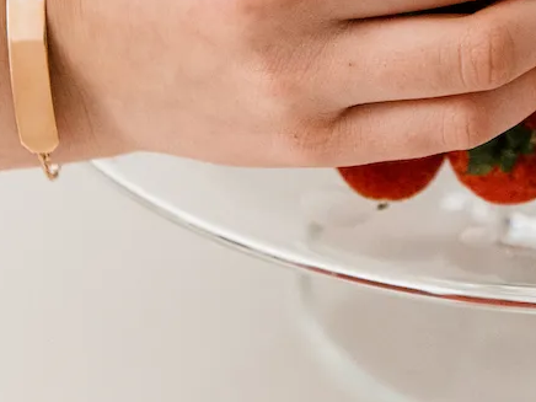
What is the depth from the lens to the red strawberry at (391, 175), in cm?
47.6
